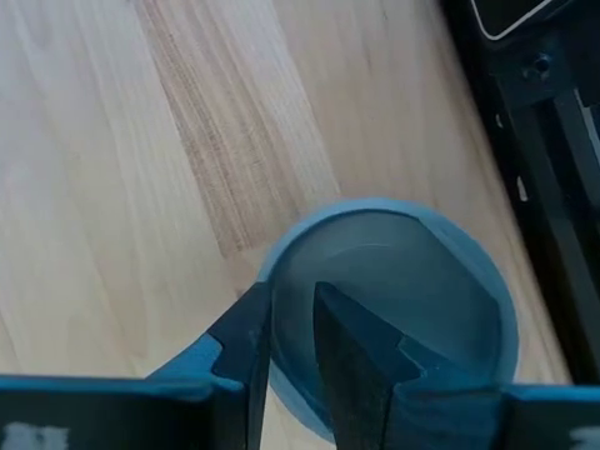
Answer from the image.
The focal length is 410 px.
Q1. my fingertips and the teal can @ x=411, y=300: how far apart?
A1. about 1.9 inches

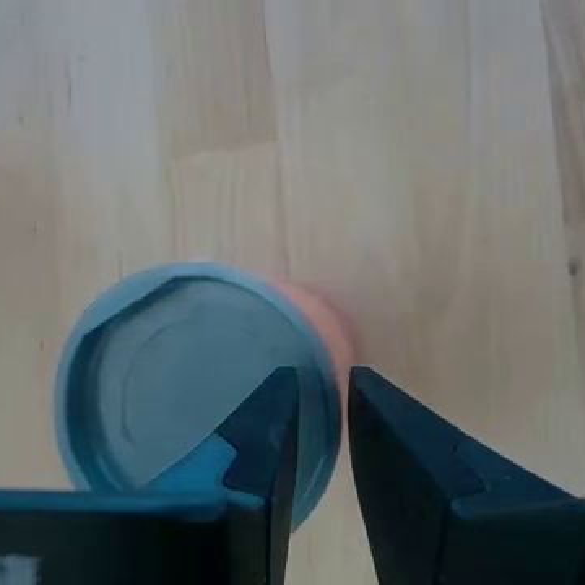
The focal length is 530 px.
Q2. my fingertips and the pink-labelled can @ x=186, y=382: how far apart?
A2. about 1.2 inches

